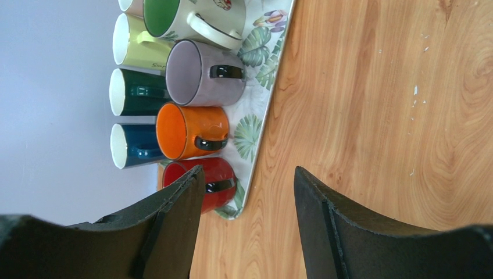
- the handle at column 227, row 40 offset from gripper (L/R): Left 3 centimetres
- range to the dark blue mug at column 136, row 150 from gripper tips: 34 centimetres
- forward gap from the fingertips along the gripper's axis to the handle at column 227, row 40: 21 centimetres
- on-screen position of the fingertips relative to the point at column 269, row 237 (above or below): Above
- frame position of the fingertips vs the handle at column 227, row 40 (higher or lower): Lower
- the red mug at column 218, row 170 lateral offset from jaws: Left 5 centimetres
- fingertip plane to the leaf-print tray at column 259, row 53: 24 centimetres
